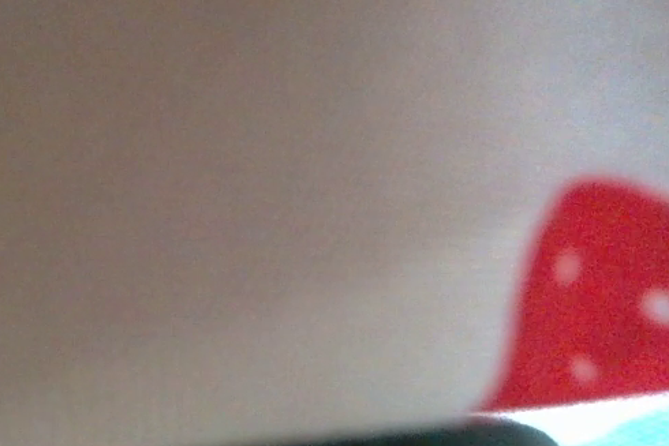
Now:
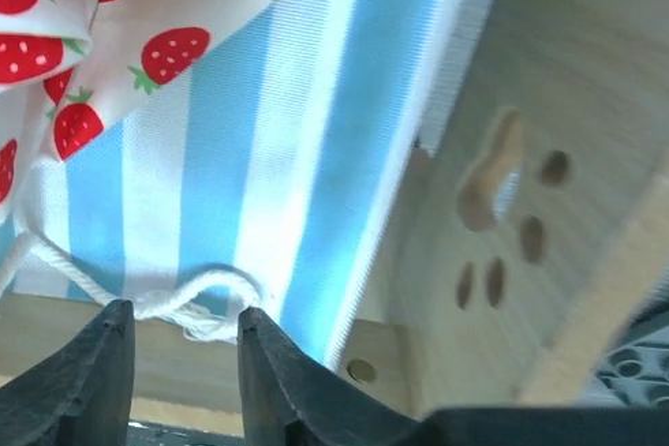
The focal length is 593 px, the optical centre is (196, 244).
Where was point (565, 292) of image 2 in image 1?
out of view
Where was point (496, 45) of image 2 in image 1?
out of view
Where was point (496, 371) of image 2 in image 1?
out of view
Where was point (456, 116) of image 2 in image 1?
out of view
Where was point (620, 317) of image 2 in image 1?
out of view
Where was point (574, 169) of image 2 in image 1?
out of view
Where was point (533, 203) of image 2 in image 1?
out of view
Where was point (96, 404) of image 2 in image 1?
on the gripper
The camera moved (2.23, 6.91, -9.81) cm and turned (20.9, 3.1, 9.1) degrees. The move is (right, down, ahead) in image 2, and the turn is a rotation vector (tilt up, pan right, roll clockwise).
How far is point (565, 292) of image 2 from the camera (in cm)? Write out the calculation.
Same point in image 1: out of view, so can't triangulate
Estimated depth ≈ 12.0 cm
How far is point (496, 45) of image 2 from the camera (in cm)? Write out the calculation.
Same point in image 1: out of view, so can't triangulate
Estimated depth ≈ 17.1 cm
